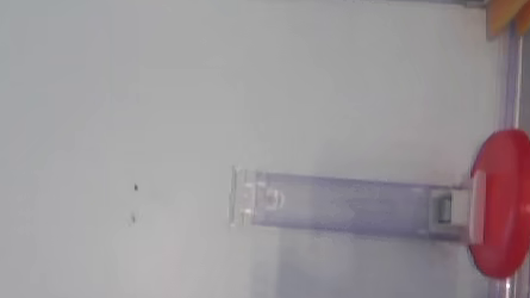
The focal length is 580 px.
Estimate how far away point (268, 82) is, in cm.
38.0
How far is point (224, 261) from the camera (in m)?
0.372
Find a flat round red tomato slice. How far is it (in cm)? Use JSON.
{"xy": [504, 203], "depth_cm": 30.3}
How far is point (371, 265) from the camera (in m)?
0.368
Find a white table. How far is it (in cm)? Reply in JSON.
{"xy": [36, 120], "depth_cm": 38.5}
